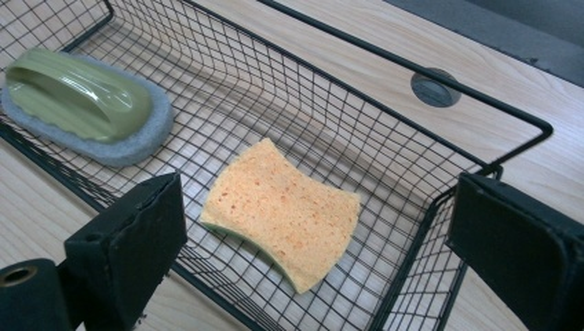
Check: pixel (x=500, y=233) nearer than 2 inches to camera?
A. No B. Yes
A

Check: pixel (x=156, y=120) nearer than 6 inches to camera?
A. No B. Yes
A

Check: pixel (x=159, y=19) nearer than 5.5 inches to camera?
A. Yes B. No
B

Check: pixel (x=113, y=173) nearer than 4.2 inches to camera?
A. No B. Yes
A

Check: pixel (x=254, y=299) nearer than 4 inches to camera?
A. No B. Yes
A

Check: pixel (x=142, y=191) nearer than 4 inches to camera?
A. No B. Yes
B

